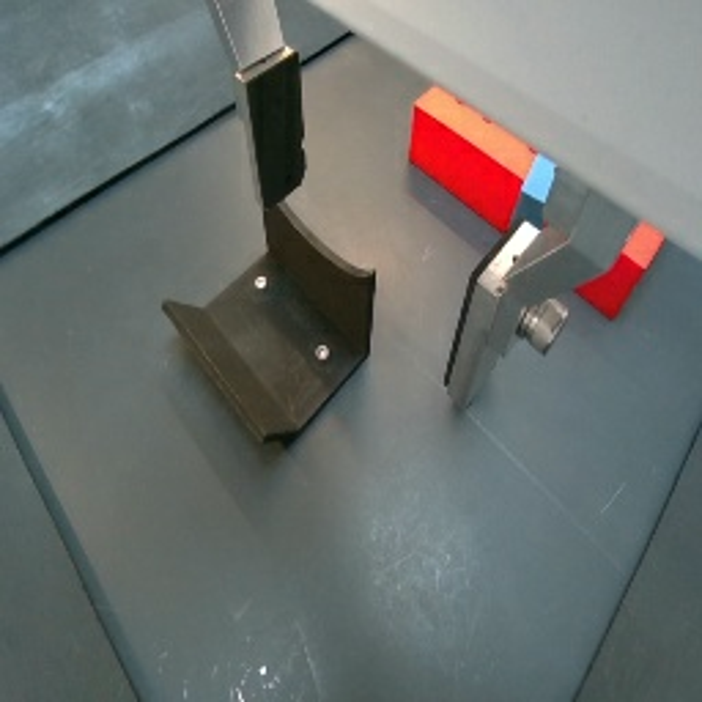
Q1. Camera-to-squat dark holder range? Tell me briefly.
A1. 34 cm from the camera.

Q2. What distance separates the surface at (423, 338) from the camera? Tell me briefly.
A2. Maybe 35 cm.

